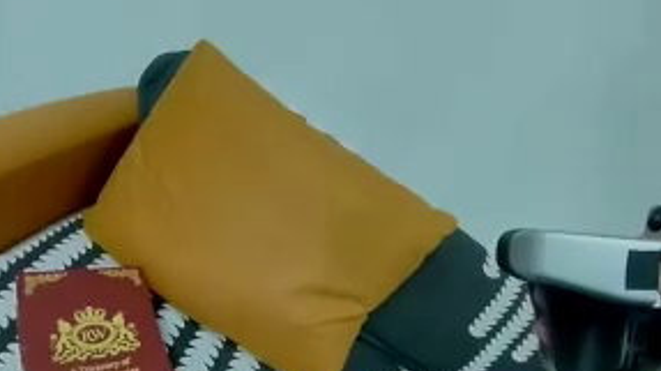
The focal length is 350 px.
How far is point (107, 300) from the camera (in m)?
0.386
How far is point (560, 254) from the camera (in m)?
0.154
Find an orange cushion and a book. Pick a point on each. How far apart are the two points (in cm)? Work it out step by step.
Orange cushion: pixel (247, 215), depth ≈ 47.5 cm
Book: pixel (95, 362), depth ≈ 32.5 cm
Difference in the image plane ≈ 22.0 cm
Depth difference = 47.5 − 32.5 = 15.0 cm
Total distance = √(difference in the image plane² + depth difference²) = √(22.0² + 15.0²) = 26.6 cm
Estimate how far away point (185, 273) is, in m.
0.463
